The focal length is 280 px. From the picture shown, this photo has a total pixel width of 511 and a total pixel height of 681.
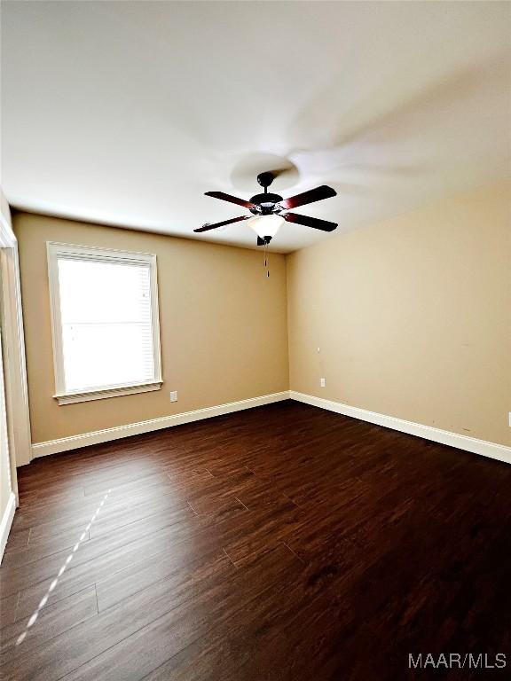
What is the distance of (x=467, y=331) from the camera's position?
270cm

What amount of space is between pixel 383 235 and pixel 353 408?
2193 millimetres

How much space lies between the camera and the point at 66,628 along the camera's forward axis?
4.04 feet

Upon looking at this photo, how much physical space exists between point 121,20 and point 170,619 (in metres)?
2.46

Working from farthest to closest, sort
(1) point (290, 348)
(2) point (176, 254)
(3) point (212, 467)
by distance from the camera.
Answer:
(1) point (290, 348)
(2) point (176, 254)
(3) point (212, 467)

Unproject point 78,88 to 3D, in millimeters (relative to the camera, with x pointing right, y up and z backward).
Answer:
(-850, 1213, -1355)

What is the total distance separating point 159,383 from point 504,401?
357 cm

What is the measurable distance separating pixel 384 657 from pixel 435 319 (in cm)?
269

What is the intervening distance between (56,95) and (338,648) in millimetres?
2786

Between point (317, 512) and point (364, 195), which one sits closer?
point (317, 512)

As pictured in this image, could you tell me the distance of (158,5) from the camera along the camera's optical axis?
3.33 feet

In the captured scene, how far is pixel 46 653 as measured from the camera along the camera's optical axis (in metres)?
1.13

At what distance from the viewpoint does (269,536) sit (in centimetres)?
173

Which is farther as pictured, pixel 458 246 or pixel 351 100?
pixel 458 246

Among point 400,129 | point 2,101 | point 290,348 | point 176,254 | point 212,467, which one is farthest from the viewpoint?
point 290,348

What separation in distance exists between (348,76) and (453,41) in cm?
42

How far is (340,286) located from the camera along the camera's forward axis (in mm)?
3834

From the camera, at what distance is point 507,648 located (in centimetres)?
111

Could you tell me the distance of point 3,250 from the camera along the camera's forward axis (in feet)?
8.16

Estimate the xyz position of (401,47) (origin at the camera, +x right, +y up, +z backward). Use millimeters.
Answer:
(624, 1254, -1206)

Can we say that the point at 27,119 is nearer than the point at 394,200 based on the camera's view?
Yes

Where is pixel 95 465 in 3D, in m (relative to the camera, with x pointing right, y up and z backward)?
(-1.53, -1.19, -2.70)

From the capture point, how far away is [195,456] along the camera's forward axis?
9.29ft
